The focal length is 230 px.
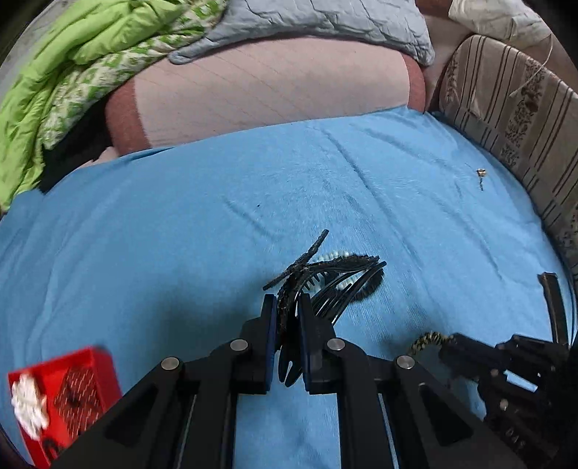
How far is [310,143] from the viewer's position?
0.353m

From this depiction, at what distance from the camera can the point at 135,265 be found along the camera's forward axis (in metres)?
0.213

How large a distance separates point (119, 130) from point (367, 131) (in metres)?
0.500

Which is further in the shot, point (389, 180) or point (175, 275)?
point (389, 180)

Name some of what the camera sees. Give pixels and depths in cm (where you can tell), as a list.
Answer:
- pink cushion (271, 93): 37.5 cm
- striped cushion (516, 107)
- black hair comb clip (326, 279)
- grey quilt (326, 19)
- blue cloth (179, 217): 25.6 cm

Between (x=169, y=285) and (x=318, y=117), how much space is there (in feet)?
1.410

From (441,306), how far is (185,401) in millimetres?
240

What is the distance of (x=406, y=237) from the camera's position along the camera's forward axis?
9.52 inches

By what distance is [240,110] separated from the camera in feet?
1.255

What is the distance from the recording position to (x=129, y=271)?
208 millimetres

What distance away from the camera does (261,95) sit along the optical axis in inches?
14.69

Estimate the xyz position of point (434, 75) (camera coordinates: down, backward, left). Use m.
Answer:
(-0.464, -0.423, -0.417)

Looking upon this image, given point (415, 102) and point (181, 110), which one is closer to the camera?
point (181, 110)

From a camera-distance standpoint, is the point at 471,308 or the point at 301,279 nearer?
the point at 301,279

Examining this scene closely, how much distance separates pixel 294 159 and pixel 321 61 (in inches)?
10.01

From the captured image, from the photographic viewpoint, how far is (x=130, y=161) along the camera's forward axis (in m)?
0.340

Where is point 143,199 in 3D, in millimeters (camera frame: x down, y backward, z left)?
(-53, -277, 213)

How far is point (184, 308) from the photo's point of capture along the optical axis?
7.47 inches
